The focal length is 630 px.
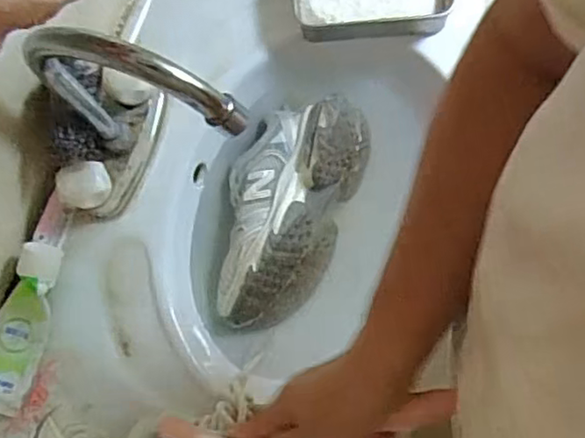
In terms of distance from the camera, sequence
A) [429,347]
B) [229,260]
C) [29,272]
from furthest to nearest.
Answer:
[229,260], [29,272], [429,347]

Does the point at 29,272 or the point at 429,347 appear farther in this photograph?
the point at 29,272

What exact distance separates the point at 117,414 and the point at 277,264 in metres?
0.181

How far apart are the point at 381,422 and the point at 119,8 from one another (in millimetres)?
458

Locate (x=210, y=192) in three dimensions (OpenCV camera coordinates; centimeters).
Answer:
(-8.1, -2.6, 62.7)

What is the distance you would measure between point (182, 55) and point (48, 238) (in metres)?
0.213

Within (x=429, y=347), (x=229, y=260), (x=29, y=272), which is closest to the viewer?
(x=429, y=347)

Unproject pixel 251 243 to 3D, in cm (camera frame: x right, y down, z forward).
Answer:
(-3.8, 2.2, 57.9)

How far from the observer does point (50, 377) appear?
0.546 meters

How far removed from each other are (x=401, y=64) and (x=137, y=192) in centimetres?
27.8

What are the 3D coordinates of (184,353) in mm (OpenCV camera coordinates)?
(-96, 120, 564)

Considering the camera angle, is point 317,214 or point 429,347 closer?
point 429,347

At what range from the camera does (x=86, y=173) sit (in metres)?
0.534

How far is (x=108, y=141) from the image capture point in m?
0.547

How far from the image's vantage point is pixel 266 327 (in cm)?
60.7

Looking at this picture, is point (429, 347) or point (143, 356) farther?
point (143, 356)

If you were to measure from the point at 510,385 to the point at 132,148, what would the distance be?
0.421 meters

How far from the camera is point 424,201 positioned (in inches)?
13.77

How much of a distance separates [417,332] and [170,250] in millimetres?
298

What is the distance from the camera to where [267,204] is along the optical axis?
59.6 centimetres

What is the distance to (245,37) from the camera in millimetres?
602

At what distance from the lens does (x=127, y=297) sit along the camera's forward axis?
0.564 m

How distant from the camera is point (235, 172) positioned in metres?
0.628
